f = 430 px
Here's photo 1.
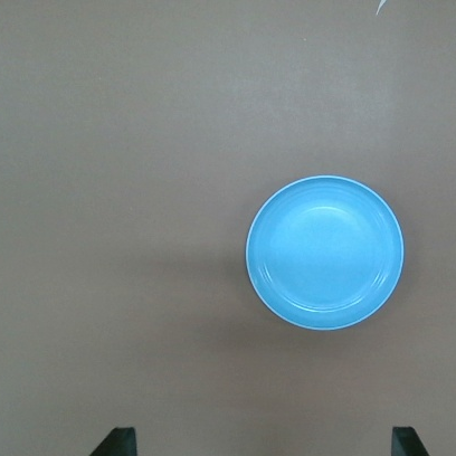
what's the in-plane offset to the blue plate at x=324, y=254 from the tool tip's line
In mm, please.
right 51 mm, up 51 mm

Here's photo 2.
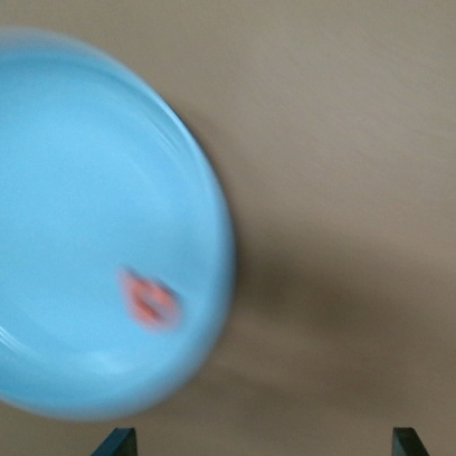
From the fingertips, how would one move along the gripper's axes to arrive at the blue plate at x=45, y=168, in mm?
left 128 mm, up 114 mm, forward 86 mm

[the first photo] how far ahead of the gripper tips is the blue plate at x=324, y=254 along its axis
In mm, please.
approx. 404 mm

